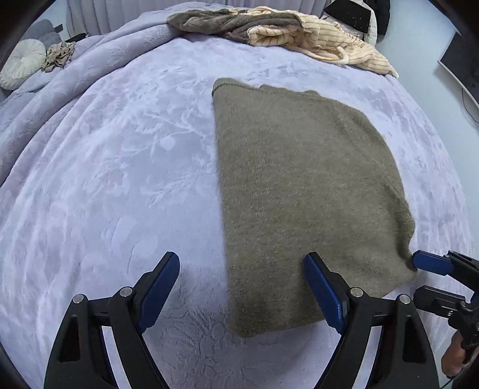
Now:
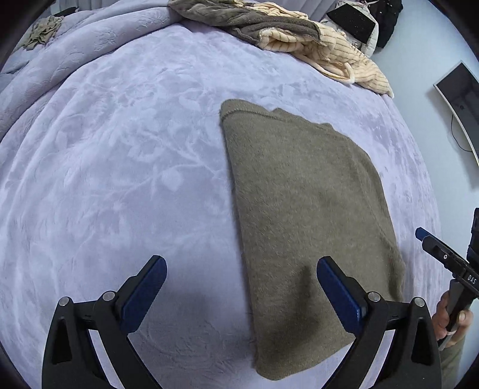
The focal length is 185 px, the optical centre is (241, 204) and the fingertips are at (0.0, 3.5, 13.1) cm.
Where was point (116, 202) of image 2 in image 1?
[122, 163]
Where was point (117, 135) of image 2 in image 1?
[128, 118]
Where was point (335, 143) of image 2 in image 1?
[319, 105]
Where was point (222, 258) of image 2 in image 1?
[204, 200]
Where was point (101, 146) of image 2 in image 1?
[115, 127]
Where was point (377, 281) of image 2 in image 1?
[382, 236]
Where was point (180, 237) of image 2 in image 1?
[170, 184]
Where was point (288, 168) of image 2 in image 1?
[269, 125]
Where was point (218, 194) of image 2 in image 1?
[205, 151]
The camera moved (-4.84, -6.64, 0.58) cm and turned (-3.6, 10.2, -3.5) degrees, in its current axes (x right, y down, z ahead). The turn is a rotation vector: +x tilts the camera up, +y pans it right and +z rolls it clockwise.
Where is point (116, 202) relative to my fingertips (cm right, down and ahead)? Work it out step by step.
In image 1: (122, 163)
Lens distortion: too large to triangulate
Depth by eye ≈ 14.5 cm
Right of the camera ≈ -11.7 cm
Down from the camera ≈ -0.2 cm
Offset = (right, down, depth) − fingertips = (-11.7, -0.2, 14.5) − (0.0, 3.5, 13.1) = (-11.7, -3.7, 1.4) cm
Between the fingers? no
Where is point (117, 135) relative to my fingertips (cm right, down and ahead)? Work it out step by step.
In image 1: (128, 118)
Lens distortion: too large to triangulate
Depth by eye ≈ 16.1 cm
Right of the camera ≈ -13.7 cm
Down from the camera ≈ -7.7 cm
Offset = (right, down, depth) − fingertips = (-13.7, -7.7, 16.1) − (0.0, 3.5, 13.1) = (-13.7, -11.2, 3.0) cm
Between the fingers? no
